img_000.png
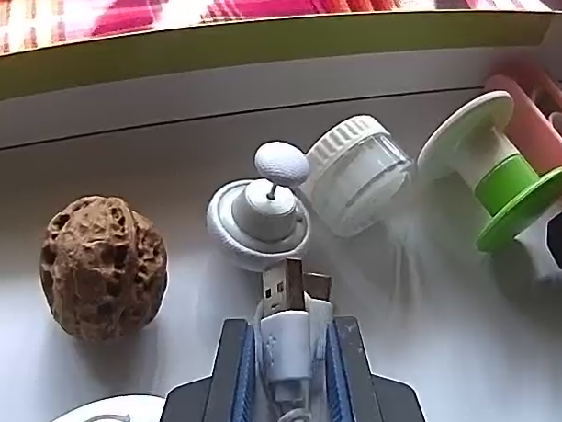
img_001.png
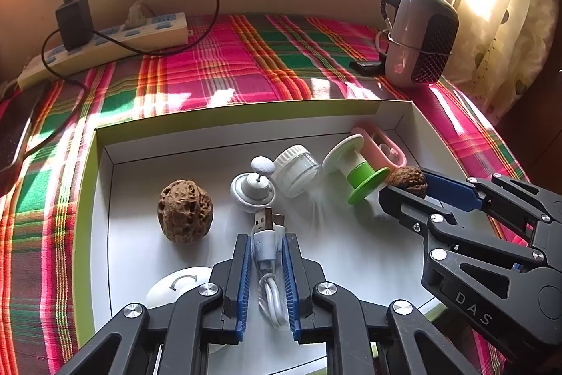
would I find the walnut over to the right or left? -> left
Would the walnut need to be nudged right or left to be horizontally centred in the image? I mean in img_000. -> right
